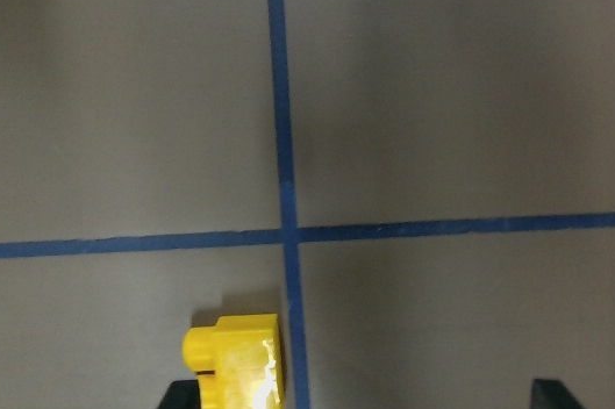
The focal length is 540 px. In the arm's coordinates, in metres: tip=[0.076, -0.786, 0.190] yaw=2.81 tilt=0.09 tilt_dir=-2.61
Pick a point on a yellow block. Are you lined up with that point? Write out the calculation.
Yellow block: at (233, 354)
Spot straight below the gripper: (331, 270)
Error right in the picture: about -0.062 m
Error up in the picture: about -0.044 m
Picture right, in the arm's axes = (cos(yaw), sin(yaw)) = (cos(2.81), sin(2.81)) = (-0.946, 0.326)
Picture up, in the arm's axes = (-sin(yaw), cos(yaw)) = (-0.326, -0.946)
Move = error right * picture right + error up * picture up = -0.062 * (-0.946, 0.326) + (-0.044) * (-0.326, -0.946) = (0.073, 0.021) m
New position = tip + move = (0.076, -0.786) + (0.073, 0.021) = (0.149, -0.765) m
Length of the move = sqrt(0.073^2 + 0.021^2) = 0.076 m
Lined up (within 0.02 m)? 0.076 >= 0.02, so no
